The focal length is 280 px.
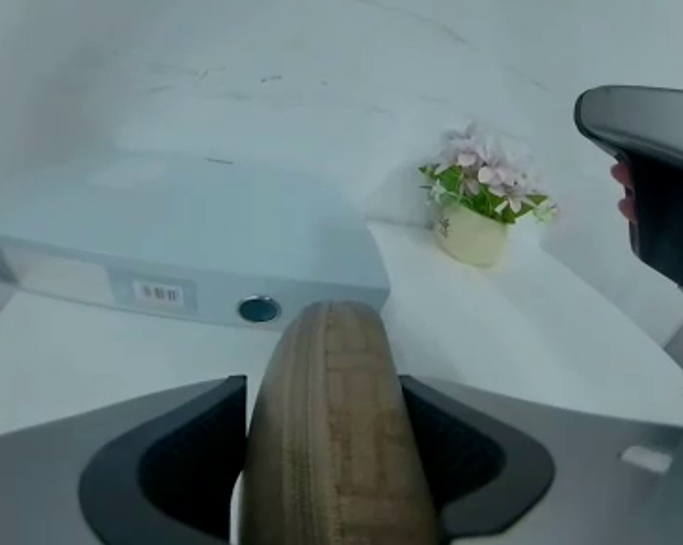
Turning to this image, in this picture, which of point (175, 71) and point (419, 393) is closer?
point (419, 393)

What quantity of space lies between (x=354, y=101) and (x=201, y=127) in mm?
208

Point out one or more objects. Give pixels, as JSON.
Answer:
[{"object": "case", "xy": [337, 505]}]

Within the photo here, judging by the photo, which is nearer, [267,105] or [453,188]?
[267,105]

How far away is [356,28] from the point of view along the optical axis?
28.5 cm

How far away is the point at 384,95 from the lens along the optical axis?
34.7 centimetres

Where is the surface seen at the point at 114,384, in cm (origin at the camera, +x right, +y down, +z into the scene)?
(-15.0, 7.9, 14.9)

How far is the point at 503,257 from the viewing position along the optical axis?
0.504 metres

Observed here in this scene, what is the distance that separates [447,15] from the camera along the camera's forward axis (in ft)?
0.966

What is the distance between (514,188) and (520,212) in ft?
0.125

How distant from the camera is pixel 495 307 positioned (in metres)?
0.358

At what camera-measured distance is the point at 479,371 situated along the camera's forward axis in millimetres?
262

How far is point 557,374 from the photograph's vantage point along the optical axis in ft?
0.929

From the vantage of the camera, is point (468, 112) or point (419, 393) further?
point (468, 112)

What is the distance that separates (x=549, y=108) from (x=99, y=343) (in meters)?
0.720

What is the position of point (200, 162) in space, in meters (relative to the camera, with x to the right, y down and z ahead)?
(-0.175, -0.136, 0.306)

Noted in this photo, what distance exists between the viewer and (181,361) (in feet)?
0.584

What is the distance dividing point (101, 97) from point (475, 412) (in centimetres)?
46.1
